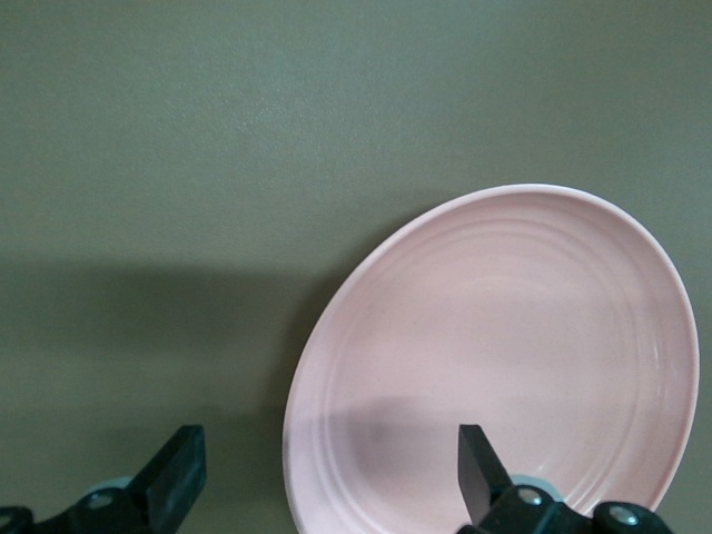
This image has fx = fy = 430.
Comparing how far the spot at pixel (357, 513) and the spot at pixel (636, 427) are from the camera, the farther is the spot at pixel (636, 427).
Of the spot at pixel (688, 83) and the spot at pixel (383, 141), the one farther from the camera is the spot at pixel (688, 83).
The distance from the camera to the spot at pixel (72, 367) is 16 cm.
